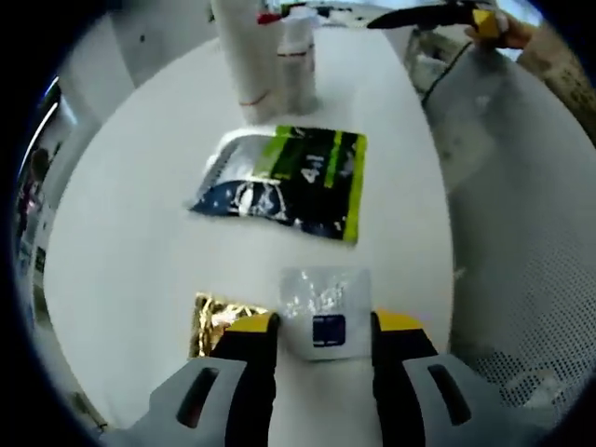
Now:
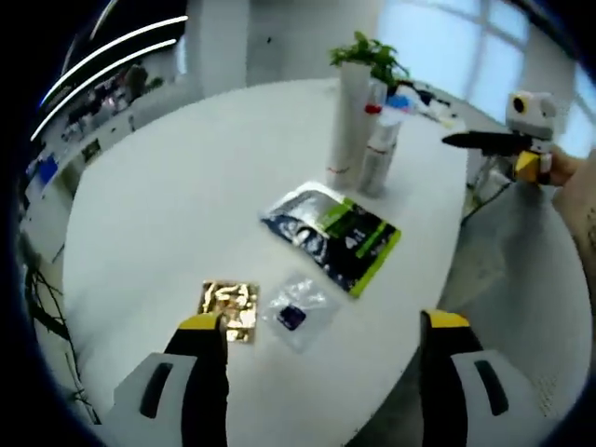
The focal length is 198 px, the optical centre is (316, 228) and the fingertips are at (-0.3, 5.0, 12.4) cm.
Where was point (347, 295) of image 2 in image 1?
[343, 244]
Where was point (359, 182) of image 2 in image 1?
[287, 103]
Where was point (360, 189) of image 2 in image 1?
[291, 109]
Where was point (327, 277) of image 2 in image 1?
[303, 235]
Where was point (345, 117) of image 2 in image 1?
[237, 35]
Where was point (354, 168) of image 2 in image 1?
[273, 90]
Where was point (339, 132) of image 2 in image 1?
[236, 55]
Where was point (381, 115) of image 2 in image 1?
[282, 21]
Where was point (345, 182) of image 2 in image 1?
[270, 111]
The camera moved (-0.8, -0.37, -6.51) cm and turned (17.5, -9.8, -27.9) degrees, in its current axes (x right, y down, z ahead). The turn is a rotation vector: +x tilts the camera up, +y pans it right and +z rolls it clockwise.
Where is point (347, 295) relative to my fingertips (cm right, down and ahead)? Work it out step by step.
Match in image 1: (343, 244)
Lens distortion: too large to triangulate
Estimated depth ≈ 19.4 cm
Right of the camera ≈ 3.2 cm
Down from the camera ≈ 6.9 cm
From the fingertips = (right, down, depth) - fingertips = (3.2, 6.9, 19.4) - (-0.3, 5.0, 12.4) = (3.5, 1.9, 7.0) cm
Is that point where the fingertips would close? no
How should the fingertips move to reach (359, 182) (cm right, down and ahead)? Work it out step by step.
Match in image 1: (287, 103)
Lens distortion: too large to triangulate
Estimated depth ≈ 28.7 cm
Right of the camera ≈ 6.5 cm
Down from the camera ≈ -6.9 cm
From the fingertips = (right, down, depth) - fingertips = (6.5, -6.9, 28.7) - (-0.3, 5.0, 12.4) = (6.8, -11.9, 16.3) cm
Is that point where the fingertips would close? no
